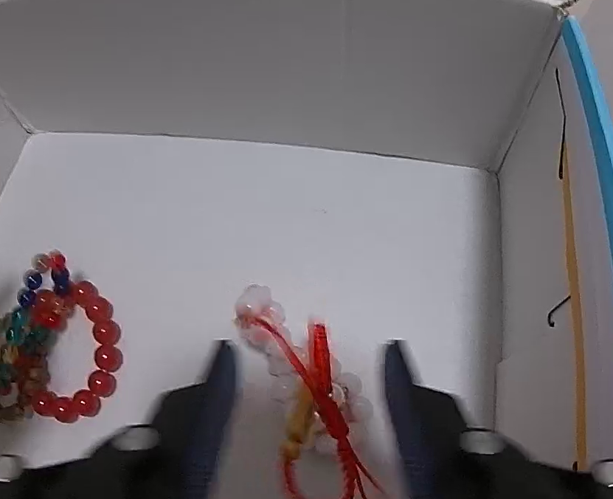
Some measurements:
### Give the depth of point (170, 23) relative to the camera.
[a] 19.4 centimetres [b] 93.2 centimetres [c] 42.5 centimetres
[a]

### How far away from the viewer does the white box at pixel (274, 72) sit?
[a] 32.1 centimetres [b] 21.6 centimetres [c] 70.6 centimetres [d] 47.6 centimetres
[b]

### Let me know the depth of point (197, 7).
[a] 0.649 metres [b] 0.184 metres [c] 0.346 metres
[b]

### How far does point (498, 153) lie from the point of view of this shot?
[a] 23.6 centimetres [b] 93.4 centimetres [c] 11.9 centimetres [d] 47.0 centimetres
[a]

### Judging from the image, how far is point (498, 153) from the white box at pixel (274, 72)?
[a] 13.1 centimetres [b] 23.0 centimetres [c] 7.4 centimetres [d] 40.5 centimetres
[a]

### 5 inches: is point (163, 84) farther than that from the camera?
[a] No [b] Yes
[b]

